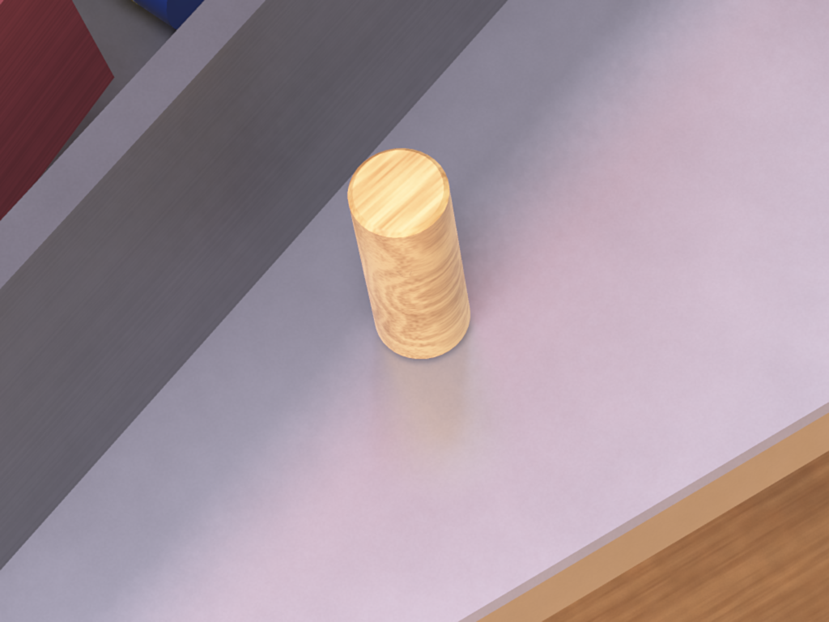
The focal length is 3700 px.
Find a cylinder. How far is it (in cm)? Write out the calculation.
Pixel: (410, 252)
Edges: (362, 263), (458, 243)
Apparent size = √((458 - 362)² + (263 - 243)²) = 98 px
True size ≈ 2.7 cm
Distance = focal length × true size / apparent size = 3700 × 2.7 / 98 = 101.9 cm
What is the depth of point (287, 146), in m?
1.054
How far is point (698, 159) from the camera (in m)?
1.094
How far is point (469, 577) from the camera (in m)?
1.040
